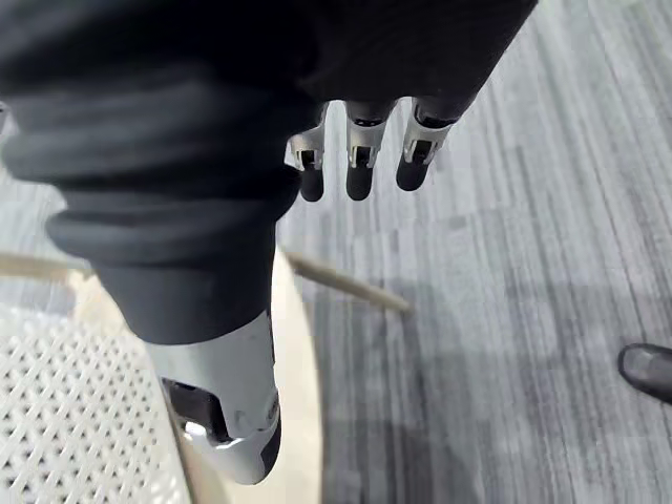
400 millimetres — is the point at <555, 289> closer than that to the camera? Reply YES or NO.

NO

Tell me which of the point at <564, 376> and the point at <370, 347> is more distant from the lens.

The point at <370, 347>

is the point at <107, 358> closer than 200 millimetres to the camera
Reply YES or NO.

NO

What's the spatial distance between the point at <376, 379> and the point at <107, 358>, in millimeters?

448 millimetres

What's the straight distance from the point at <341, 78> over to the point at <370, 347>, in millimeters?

581 millimetres

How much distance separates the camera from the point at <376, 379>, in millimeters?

582 millimetres

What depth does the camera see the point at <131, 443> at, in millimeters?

221 millimetres

